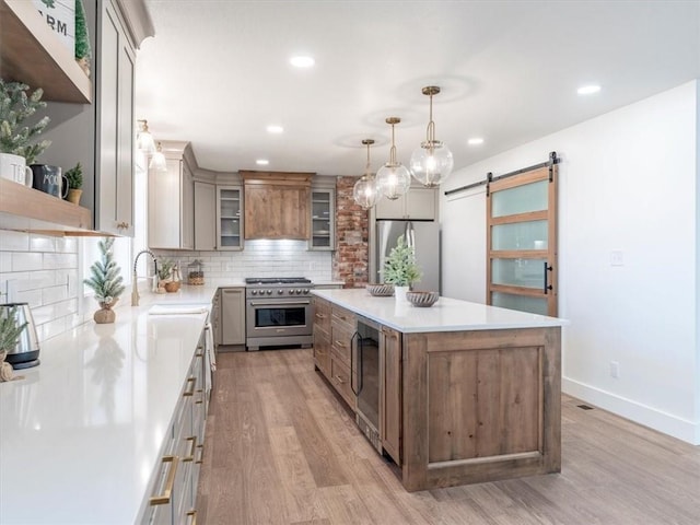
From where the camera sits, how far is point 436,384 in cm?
253

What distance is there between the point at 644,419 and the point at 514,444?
1542 millimetres

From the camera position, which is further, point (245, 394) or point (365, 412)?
point (245, 394)

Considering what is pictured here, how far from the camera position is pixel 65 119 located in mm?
1760

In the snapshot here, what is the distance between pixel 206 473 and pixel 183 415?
136cm

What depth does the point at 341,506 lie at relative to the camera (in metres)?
2.36

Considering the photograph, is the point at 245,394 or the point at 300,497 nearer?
the point at 300,497

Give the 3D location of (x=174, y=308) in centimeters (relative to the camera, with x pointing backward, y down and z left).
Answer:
(-338, 33, 124)

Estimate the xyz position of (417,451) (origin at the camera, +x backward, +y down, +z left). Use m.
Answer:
(-2.48, 0.98, -0.35)

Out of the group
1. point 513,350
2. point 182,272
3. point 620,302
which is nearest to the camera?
point 513,350

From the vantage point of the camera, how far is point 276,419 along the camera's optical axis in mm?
3627

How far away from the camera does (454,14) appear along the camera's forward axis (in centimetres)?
232

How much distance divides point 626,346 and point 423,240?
3.14 metres

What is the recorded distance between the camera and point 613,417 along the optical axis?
3.70m

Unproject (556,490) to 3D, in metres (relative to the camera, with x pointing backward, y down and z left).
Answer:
(-2.50, 1.19, -1.08)

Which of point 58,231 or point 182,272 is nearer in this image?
point 58,231

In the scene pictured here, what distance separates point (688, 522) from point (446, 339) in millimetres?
1357

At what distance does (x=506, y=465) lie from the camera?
8.55 feet

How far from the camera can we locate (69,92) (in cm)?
165

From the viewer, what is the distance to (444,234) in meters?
6.73

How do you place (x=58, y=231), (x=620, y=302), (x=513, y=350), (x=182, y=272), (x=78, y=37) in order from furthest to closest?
(x=182, y=272), (x=620, y=302), (x=513, y=350), (x=58, y=231), (x=78, y=37)

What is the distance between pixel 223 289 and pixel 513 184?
146 inches

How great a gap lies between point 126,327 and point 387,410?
1.52 meters
